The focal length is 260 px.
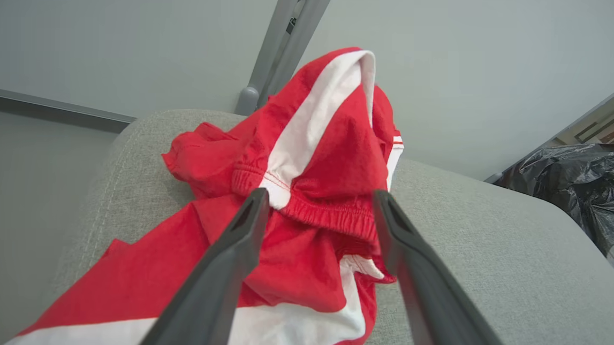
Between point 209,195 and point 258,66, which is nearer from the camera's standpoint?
point 209,195

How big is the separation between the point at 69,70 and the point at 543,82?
1.083m

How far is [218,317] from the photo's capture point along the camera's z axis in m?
0.065

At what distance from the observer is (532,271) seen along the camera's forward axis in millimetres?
355

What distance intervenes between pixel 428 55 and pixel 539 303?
0.494m

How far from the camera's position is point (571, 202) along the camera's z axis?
0.796 metres

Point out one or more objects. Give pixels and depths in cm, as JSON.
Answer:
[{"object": "black bag", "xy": [573, 180], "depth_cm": 80.1}]

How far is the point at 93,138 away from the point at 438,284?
2.401ft

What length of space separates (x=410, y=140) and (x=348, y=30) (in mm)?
395

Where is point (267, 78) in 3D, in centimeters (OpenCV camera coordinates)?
(-8.5, -20.0, 56.2)

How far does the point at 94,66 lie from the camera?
1.568ft

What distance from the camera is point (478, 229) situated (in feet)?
1.194

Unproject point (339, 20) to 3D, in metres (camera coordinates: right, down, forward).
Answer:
(0.060, -0.286, 0.491)

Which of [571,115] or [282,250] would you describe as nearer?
[282,250]

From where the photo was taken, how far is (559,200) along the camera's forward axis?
81.7cm

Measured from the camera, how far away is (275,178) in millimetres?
155

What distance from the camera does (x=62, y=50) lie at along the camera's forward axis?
445 millimetres

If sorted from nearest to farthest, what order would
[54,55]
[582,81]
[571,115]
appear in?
[54,55]
[582,81]
[571,115]
